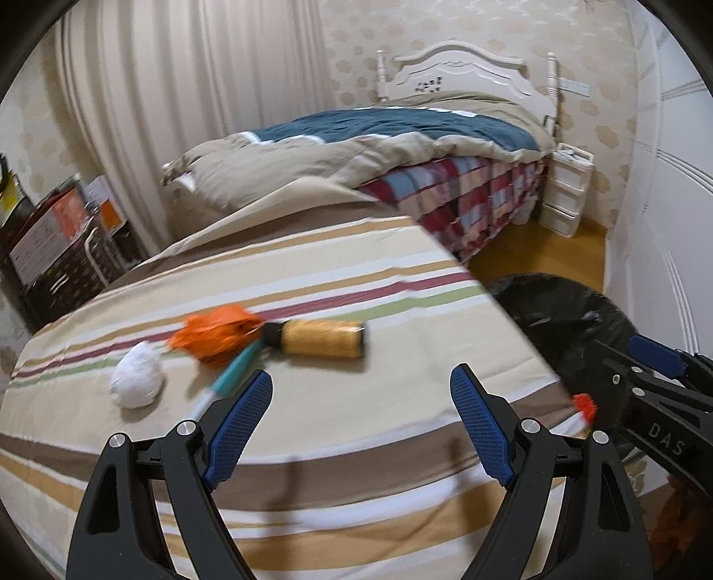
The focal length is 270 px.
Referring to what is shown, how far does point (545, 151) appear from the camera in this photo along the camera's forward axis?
1098mm

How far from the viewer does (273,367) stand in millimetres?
177

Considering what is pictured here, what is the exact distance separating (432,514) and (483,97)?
2.07 metres

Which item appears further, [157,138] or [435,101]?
[435,101]

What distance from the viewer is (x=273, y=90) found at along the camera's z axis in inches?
62.65

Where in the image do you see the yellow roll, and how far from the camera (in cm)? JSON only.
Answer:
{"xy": [321, 339], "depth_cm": 16.9}

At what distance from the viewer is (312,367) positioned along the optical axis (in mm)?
175

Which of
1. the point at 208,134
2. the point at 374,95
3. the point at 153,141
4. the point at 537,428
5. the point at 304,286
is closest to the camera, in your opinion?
the point at 537,428

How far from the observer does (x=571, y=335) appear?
30.7cm

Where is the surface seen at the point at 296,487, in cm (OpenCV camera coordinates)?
(-3.3, 9.9, 11.7)

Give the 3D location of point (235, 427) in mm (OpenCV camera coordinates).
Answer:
(-38, 40, 73)

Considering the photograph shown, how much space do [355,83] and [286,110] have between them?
0.80 metres

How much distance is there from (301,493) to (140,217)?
1.97 meters

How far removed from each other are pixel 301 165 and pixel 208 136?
166.1 cm

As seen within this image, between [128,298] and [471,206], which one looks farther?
[471,206]

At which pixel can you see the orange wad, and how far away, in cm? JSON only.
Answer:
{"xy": [219, 333], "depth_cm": 16.1}

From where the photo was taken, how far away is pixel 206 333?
156 millimetres

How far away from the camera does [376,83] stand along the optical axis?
198.4 centimetres

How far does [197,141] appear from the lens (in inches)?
54.79
